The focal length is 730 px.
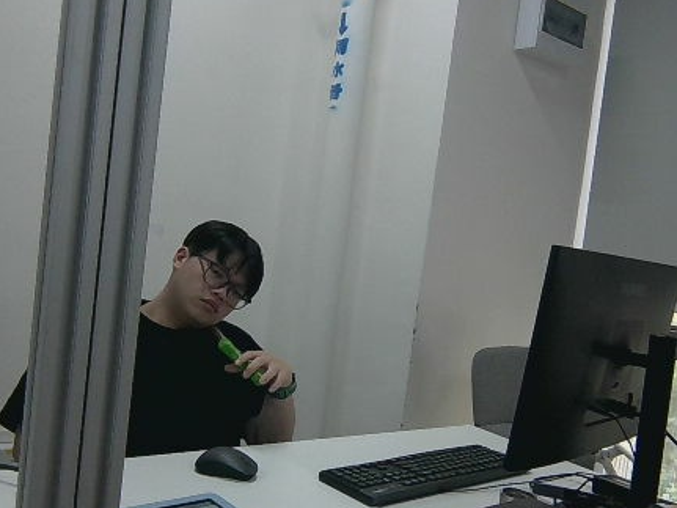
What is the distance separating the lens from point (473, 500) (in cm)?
123.1

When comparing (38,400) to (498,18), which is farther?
(498,18)

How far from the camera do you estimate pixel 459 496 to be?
124.9cm

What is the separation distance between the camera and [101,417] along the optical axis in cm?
48.1

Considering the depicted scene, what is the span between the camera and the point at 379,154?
2566mm

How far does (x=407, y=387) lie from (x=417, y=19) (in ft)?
4.029

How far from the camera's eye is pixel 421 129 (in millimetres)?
2435

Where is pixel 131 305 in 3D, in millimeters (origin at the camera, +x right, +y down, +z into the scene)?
(-138, 35, 486)

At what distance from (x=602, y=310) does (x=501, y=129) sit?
1571 mm

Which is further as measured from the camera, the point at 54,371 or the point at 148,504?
the point at 148,504

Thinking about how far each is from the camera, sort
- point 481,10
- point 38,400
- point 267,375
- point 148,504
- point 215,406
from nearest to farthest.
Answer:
point 38,400 < point 148,504 < point 267,375 < point 215,406 < point 481,10

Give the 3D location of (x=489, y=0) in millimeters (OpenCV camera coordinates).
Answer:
(498, -833, 2453)

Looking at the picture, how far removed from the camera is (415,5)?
2489 millimetres

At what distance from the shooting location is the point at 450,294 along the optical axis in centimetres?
247.4

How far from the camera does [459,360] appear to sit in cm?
252.8

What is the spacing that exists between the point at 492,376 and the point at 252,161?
115.6 cm

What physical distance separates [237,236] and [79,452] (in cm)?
122.7

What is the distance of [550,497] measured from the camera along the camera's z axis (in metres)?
1.183

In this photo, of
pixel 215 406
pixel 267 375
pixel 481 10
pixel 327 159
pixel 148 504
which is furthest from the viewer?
pixel 327 159

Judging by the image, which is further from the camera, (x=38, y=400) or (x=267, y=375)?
(x=267, y=375)

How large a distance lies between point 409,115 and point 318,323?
0.828 meters

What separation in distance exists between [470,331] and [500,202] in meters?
0.467

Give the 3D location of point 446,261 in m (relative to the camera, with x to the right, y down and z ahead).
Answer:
(0.365, 0.027, 2.450)
